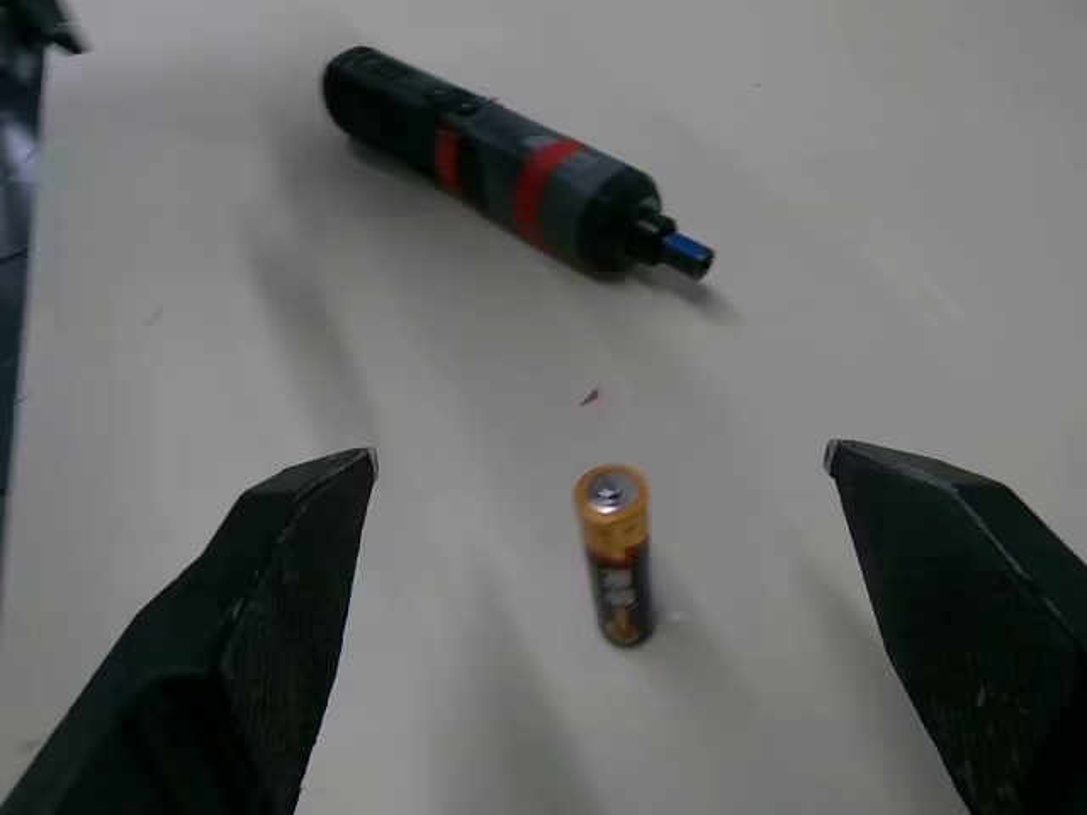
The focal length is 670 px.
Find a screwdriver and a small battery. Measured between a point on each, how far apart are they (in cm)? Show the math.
Screwdriver: pixel (500, 157), depth ≈ 22.0 cm
Small battery: pixel (615, 554), depth ≈ 12.4 cm
Offset in the image plane ≈ 11.3 cm
Depth offset = 22.0 − 12.4 = 9.6 cm
Distance = √(offset in the image plane² + depth offset²) = √(11.3² + 9.6²) = 14.8 cm
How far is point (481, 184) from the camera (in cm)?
23.0
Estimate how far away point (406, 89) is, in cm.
24.4
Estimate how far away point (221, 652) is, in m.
0.057
